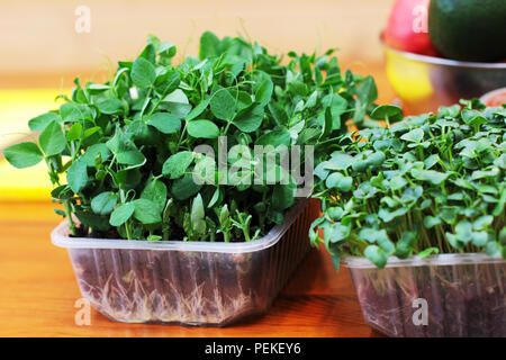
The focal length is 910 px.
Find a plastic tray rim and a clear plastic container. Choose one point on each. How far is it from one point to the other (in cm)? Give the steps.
Plastic tray rim: at (192, 246), depth ≈ 49.3 cm
Clear plastic container: at (189, 273), depth ≈ 50.2 cm
Offset in the image plane ≈ 1.6 cm
Depth offset = 50.2 - 49.3 = 0.9 cm
Distance = √(offset in the image plane² + depth offset²) = √(1.6² + 0.9²) = 1.8 cm
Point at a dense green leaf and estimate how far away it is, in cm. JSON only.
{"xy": [52, 140], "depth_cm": 51.4}
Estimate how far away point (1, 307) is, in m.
0.55
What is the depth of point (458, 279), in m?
0.45
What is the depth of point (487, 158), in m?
0.46
